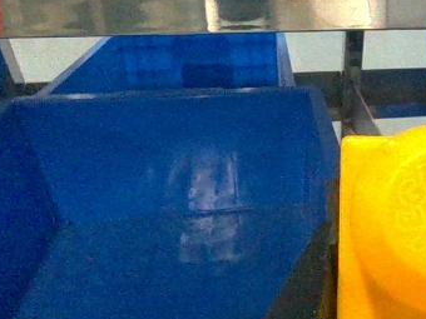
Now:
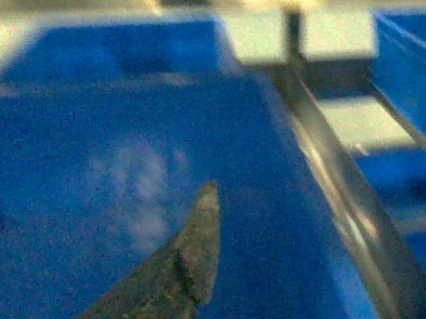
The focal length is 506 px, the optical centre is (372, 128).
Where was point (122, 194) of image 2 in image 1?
[174, 202]
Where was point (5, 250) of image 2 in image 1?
[61, 252]
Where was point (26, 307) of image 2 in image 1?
[75, 310]
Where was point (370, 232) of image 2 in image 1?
hidden
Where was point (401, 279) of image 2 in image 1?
out of view
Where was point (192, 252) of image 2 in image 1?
on the gripper
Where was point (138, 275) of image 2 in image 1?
on the gripper
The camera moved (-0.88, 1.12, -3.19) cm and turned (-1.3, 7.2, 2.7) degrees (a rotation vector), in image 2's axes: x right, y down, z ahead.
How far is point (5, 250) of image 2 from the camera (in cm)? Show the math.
Same point in image 1: (61, 252)
Lens distortion: small
Without the rotation = (61, 252) rotated by (1.3, -7.2, -2.7) degrees = (-25, 268)
Disparity in x = -25 - 5 = -30 px
Pixels from centre = -25 - 372 = -397 px
Depth = (focal length × move right - pixels from centre × move ahead) / disparity = (506 × (-0.88) - (-397) × (-3.19)) / (-30) = (-445.28 - 1266.43) / (-30) = -1711.71 / (-30) = 57.1 cm
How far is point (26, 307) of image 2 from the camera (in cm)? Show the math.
Same point in image 1: (75, 310)
Lens distortion: small
Without the rotation = (75, 310) rotated by (1.3, -7.2, -2.7) degrees = (-5, 329)
Disparity in x = -5 - 26 = -31 px
Pixels from centre = -5 - 372 = -377 px
Depth = (focal length × move right - pixels from centre × move ahead) / disparity = (506 × (-0.88) - (-377) × (-3.19)) / (-31) = (-445.28 - 1202.63) / (-31) = -1647.91 / (-31) = 53.2 cm
